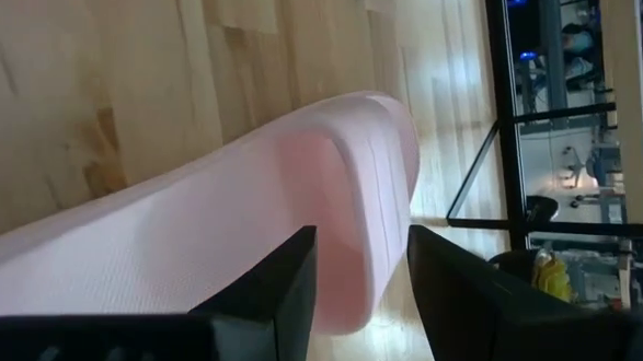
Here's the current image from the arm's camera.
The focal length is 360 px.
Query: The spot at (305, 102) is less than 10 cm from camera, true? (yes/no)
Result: No.
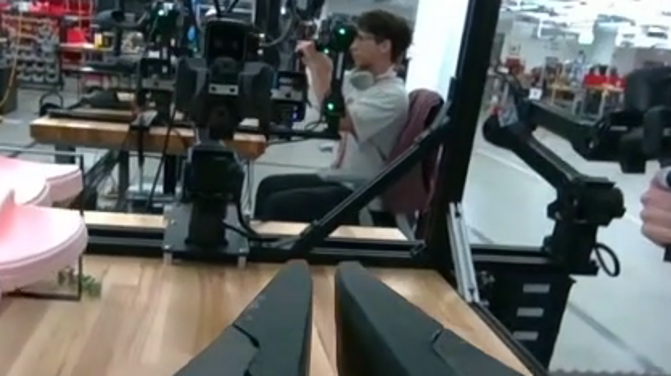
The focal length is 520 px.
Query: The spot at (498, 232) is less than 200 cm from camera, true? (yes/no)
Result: No.
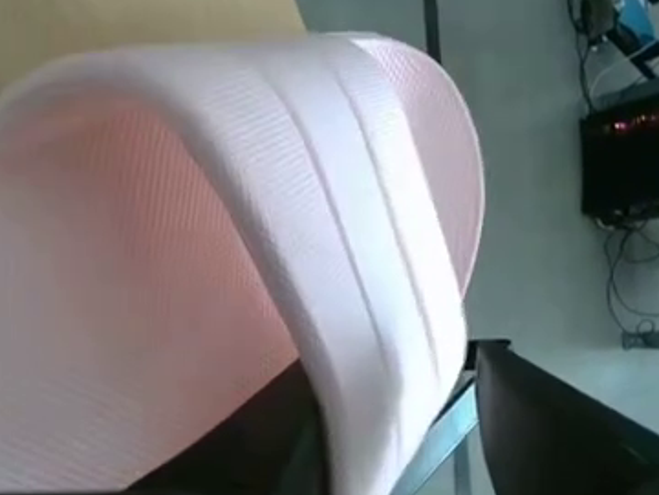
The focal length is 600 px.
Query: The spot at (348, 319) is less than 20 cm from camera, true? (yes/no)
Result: Yes.
